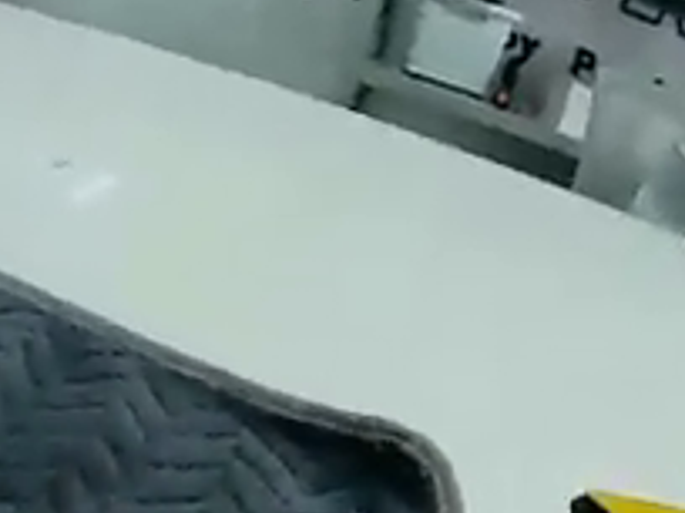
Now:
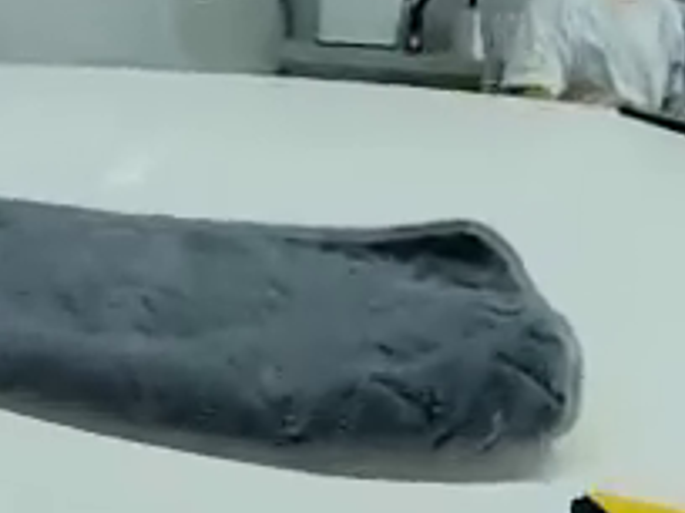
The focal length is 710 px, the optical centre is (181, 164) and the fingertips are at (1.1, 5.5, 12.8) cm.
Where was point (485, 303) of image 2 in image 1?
out of view
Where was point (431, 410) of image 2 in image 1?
out of view
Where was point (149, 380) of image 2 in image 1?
out of view
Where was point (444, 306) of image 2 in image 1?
out of view
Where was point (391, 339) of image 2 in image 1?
out of view
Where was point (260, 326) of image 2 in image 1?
out of view
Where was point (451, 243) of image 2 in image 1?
[379, 455]
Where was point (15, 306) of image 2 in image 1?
out of view
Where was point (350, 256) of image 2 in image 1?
[242, 425]
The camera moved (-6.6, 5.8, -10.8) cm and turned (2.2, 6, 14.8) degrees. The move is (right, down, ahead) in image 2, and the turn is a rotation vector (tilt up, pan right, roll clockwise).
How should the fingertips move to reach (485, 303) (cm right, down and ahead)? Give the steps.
In image 1: out of view, so can't triangulate
Depth by eye ~ 29.3 cm
Right of the camera ~ 13.6 cm
Down from the camera ~ 6.2 cm
From the fingertips = (right, down, depth) - fingertips = (13.6, 6.2, 29.3) - (1.1, 5.5, 12.8) = (12.5, 0.7, 16.5) cm
Between the fingers? no
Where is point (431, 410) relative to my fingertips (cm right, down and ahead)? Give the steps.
In image 1: out of view, so can't triangulate
Depth by eye ~ 22.6 cm
Right of the camera ~ 8.7 cm
Down from the camera ~ 8.6 cm
From the fingertips = (right, down, depth) - fingertips = (8.7, 8.6, 22.6) - (1.1, 5.5, 12.8) = (7.6, 3.1, 9.8) cm
Between the fingers? no
